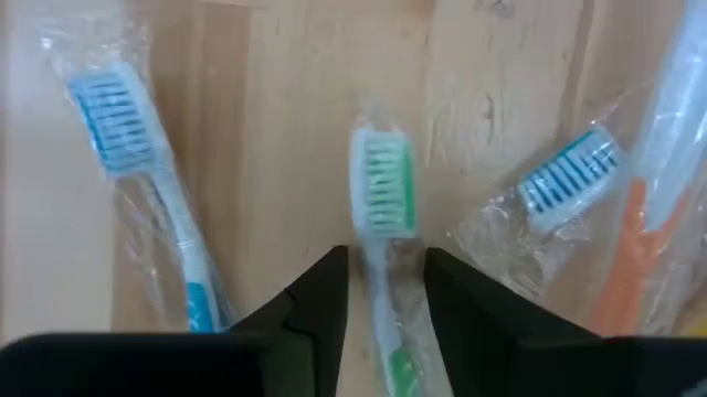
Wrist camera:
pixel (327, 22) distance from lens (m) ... 0.09
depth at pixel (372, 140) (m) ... 0.10
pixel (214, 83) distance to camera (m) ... 0.09
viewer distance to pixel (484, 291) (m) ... 0.07
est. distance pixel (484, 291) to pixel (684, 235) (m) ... 0.07
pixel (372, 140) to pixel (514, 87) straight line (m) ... 0.04
